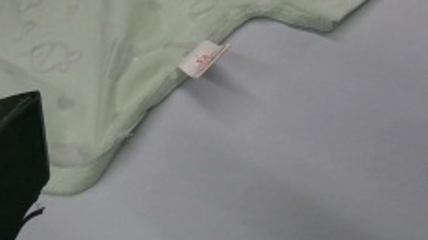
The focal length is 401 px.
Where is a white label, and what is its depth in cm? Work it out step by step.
Pixel: (203, 61)
Edges: (186, 73), (217, 43)
Size in the image = √((217 − 186)² + (73 − 43)²) = 43 px
Physical size ≈ 2.0 cm
Depth = focal length × physical size ÷ size in the image = 401 × 2.0 ÷ 43 = 18.7 cm
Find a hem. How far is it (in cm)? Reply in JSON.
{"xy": [127, 123], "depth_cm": 17.5}
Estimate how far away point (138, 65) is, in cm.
18.9
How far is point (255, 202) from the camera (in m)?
0.15
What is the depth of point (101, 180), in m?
0.16
